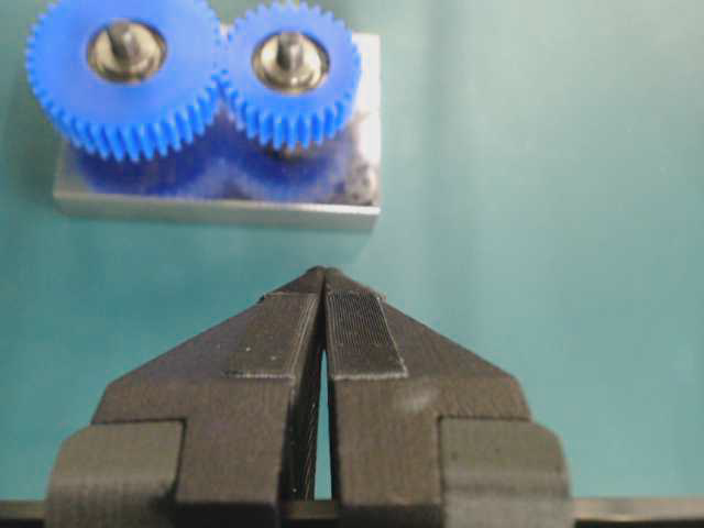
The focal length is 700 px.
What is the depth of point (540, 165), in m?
0.351
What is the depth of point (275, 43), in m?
0.289
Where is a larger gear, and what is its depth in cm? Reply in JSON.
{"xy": [138, 116], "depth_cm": 27.4}
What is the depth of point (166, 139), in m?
0.285
